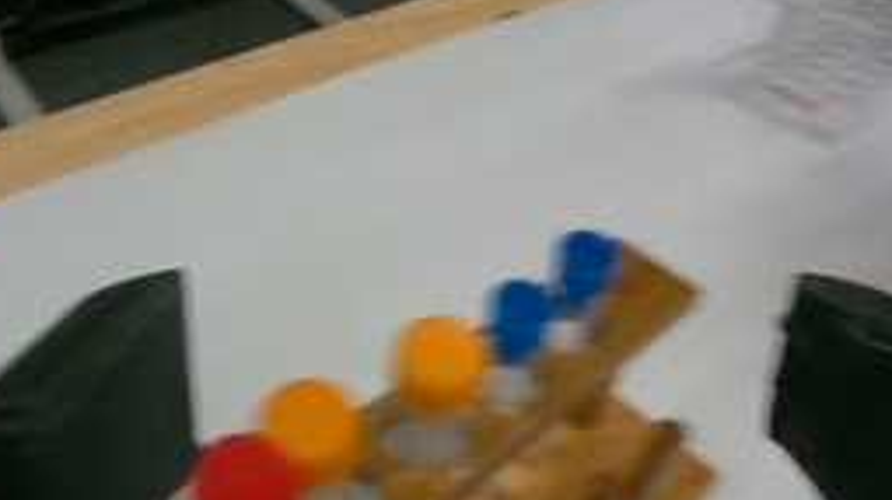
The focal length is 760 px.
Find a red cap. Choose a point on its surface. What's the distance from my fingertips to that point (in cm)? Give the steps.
Where the fingertips would meet: pixel (482, 335), depth: about 11.2 cm
Red cap: pixel (246, 484), depth: about 13.6 cm
Forward = object depth - fingertip depth = 13.6 - 11.2 = 2.4 cm
Right of the fingertips: about -4.0 cm
Down from the fingertips: about 2.8 cm
Total distance = sqrt(forward^2 + right^2 + down^2) = sqrt(2.4^2 + (-4.0)^2 + 2.8^2) = 5.4 cm
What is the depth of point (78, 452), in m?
0.070
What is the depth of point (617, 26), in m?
0.567
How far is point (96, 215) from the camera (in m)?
0.387
